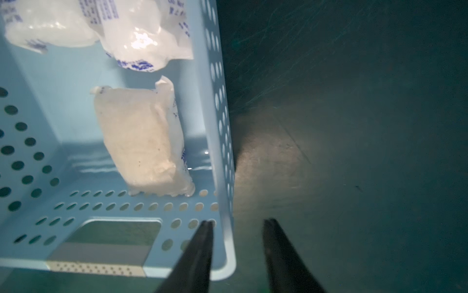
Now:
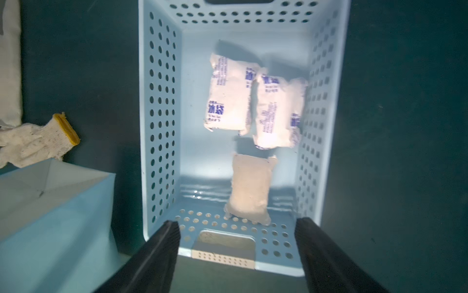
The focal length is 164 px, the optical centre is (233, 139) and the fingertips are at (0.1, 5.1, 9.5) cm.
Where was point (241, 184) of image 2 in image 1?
[115, 142]
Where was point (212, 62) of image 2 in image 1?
out of view
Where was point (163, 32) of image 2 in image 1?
out of view
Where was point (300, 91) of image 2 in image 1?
out of view
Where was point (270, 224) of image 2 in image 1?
[197, 193]
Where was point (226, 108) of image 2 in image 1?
out of view
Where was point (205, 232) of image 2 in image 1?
[92, 222]
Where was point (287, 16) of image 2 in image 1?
out of view
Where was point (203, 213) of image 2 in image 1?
[104, 191]
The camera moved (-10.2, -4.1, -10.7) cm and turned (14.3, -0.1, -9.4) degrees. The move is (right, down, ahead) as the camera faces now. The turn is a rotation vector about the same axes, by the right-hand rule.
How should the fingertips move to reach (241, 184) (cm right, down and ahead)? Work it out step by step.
Same point in image 1: (115, 142)
Lens distortion: small
Corrected for the turn = (115, 142) rotated by (-14.3, 0.1, 9.4) degrees = (111, 164)
Shift in x = 111 - 241 = -130 px
Pixels from centre = 111 - 233 = -122 px
Depth = (focal length · move right - pixels from centre · move ahead) / shift = (164 · (-10.2) - (-122) · (-10.7)) / (-130) = (-1672.8 - 1305.4) / (-130) = -2978.2 / (-130) = 22.9 cm
Right of the camera ≈ 1.1 cm
Down from the camera ≈ 5.9 cm
From the fingertips = (right, down, depth) - fingertips = (1.1, 5.9, 22.9) - (0.1, 5.1, 9.5) = (1.0, 0.8, 13.4) cm
Would the fingertips close on that exact spot? no
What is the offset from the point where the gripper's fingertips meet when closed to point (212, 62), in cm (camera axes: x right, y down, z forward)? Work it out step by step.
Same point in image 1: out of view, so can't triangulate
Estimated depth ≈ 23.3 cm
Right of the camera ≈ -3.1 cm
Down from the camera ≈ -10.1 cm
From the fingertips = (right, down, depth) - fingertips = (-3.1, -10.1, 23.3) - (0.1, 5.1, 9.5) = (-3.2, -15.2, 13.8) cm
Would the fingertips close on that exact spot? no
